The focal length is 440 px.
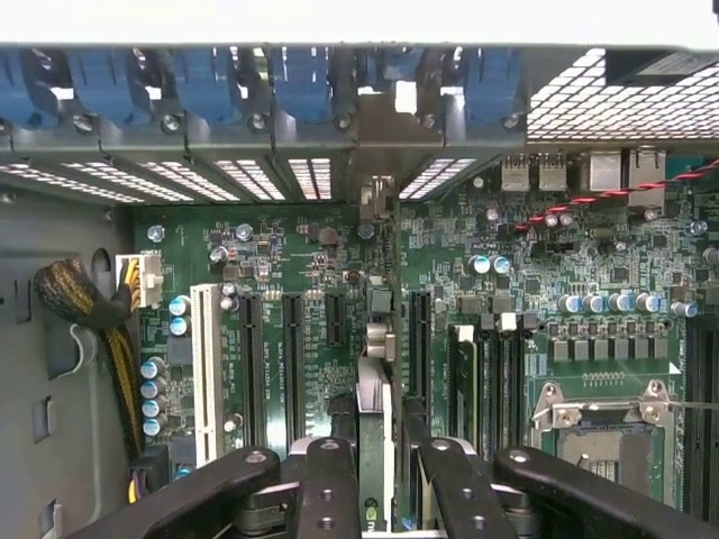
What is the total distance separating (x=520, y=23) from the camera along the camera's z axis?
0.215 feet

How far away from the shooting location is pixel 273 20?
2.51 inches

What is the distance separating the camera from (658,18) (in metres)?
0.07

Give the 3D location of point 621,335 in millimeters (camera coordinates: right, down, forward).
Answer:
(133, 30, 221)

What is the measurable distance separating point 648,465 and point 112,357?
26.6cm

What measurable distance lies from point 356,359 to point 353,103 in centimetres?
13.8

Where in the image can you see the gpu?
(375, 422)

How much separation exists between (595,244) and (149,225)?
0.714ft

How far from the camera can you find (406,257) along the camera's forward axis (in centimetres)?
21.5

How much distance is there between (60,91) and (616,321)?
9.46 inches

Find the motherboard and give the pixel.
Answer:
(326,281)

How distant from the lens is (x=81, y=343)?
16.3cm

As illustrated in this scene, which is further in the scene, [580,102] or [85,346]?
[85,346]

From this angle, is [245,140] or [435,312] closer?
[245,140]

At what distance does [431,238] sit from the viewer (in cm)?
21.5

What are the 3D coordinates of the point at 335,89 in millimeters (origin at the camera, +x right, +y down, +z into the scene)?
(-5, -43, 102)

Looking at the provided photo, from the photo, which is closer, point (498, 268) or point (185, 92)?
point (185, 92)

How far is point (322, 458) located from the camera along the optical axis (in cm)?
9.8

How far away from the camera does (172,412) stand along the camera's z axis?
211 mm
